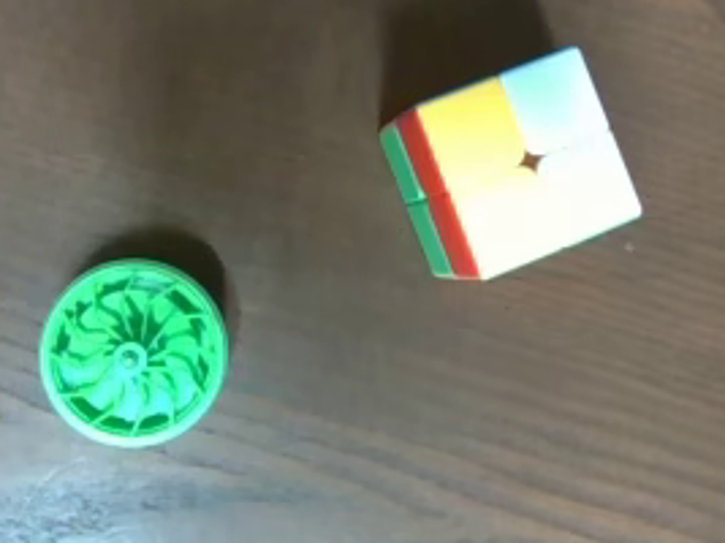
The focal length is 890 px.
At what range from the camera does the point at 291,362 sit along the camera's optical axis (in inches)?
10.83

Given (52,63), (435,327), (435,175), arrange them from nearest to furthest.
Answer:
(435,175) → (52,63) → (435,327)

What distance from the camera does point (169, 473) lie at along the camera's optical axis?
0.882ft

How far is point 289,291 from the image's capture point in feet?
0.901

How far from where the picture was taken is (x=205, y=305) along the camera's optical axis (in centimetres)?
24.5

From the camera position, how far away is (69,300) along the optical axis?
23.9cm

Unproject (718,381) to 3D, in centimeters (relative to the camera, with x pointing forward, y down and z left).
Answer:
(30.1, 3.6, -11.7)

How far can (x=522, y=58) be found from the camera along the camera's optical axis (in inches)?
11.29

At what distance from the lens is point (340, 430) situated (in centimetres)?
27.8

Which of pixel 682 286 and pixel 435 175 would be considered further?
pixel 682 286

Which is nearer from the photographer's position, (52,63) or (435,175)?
(435,175)

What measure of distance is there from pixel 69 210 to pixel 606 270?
6.77 inches

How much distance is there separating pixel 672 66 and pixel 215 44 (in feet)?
0.497

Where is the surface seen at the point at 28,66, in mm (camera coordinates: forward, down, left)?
(259, -62, 102)

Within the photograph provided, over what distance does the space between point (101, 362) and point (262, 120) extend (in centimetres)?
8.8

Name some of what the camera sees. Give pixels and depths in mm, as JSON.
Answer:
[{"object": "multicoloured cube", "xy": [514, 161], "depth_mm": 233}, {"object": "green disc", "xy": [134, 351], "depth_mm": 240}]

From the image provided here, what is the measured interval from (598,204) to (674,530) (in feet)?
0.410

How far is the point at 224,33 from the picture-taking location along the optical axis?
0.270m
